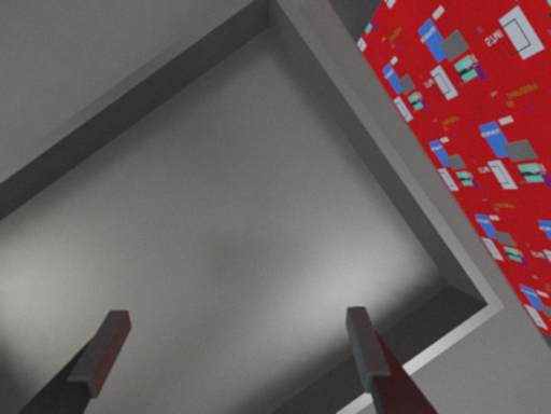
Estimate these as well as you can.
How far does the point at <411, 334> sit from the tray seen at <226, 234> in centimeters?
12.1
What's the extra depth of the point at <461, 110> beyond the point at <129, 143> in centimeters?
53.6
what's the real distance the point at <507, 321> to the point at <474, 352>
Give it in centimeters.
2.8
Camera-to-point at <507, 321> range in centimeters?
22.7
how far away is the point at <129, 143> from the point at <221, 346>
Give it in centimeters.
13.5
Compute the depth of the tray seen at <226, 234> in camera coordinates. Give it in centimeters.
21.9
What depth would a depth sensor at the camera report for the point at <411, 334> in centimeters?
20.2
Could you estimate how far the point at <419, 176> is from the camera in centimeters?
22.3
